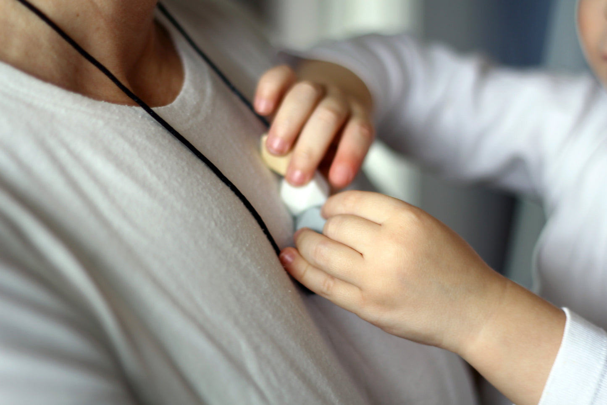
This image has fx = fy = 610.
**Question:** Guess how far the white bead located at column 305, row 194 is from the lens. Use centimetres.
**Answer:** approx. 22.5 cm

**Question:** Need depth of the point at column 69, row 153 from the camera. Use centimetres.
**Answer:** approx. 17.2 cm

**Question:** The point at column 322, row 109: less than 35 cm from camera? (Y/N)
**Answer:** Y

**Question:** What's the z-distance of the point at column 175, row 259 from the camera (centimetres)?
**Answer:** approx. 17.6 cm

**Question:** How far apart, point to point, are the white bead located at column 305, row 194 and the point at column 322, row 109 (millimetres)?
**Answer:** approx. 35 mm

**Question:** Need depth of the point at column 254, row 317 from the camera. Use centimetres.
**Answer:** approx. 18.2 cm

